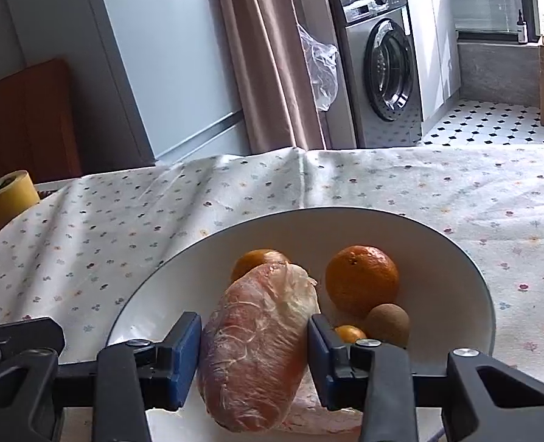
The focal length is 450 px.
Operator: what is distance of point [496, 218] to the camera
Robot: Close to 32.5 cm.
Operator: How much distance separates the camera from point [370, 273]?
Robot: I'd estimate 25.2 cm.
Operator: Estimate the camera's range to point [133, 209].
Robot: 47.8 cm from the camera.
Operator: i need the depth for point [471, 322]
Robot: 20.6 cm.
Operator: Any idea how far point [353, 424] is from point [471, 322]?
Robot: Around 7.8 cm.
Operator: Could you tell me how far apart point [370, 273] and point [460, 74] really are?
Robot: ~273.2 cm
